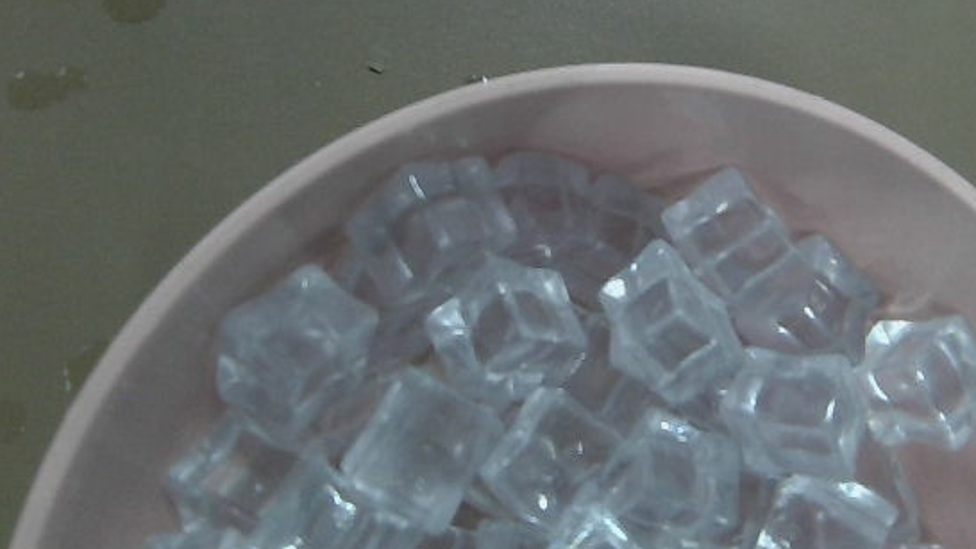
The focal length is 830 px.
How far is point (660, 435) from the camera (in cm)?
17.0
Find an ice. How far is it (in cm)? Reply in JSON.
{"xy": [932, 390], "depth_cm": 17.3}
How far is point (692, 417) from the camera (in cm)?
17.2
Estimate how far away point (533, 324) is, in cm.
16.3
